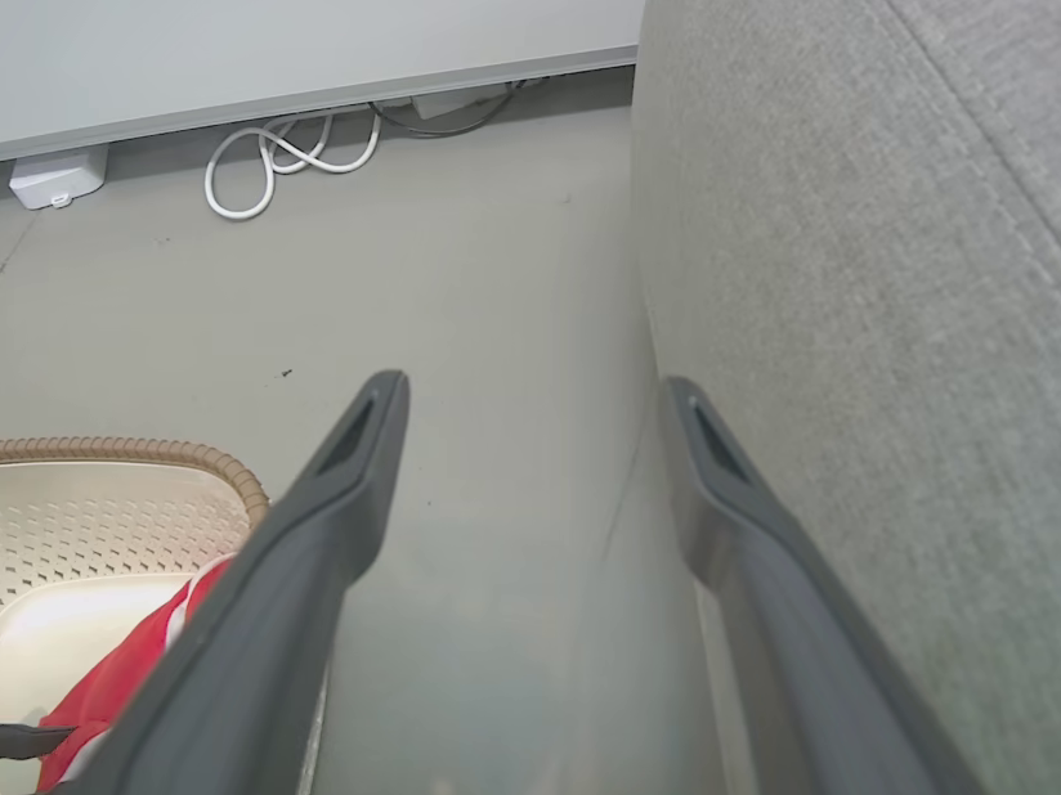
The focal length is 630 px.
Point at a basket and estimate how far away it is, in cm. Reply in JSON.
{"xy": [14, 454], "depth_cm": 31.6}
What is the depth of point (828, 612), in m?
0.063
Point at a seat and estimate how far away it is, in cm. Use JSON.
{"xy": [1006, 290], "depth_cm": 10.8}
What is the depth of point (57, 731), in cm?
30.2
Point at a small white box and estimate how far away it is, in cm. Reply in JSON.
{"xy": [61, 178], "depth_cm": 68.5}
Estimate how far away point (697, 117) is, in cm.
23.5
